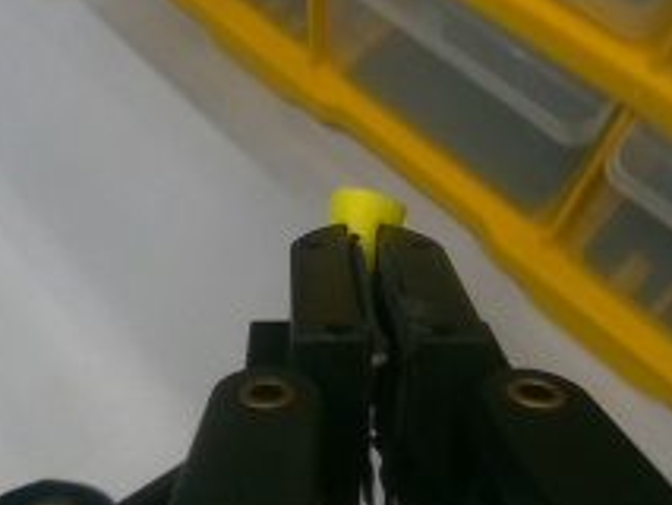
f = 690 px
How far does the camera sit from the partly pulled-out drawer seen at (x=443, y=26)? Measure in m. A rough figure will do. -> roughly 0.20 m
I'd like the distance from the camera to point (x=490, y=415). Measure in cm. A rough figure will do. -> roughly 7 cm
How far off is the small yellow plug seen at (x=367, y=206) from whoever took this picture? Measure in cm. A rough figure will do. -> roughly 12 cm
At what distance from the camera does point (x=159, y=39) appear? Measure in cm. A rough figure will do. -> roughly 33 cm
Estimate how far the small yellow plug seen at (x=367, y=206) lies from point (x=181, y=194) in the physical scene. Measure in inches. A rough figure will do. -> roughly 7 in
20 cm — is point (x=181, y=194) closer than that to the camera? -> no
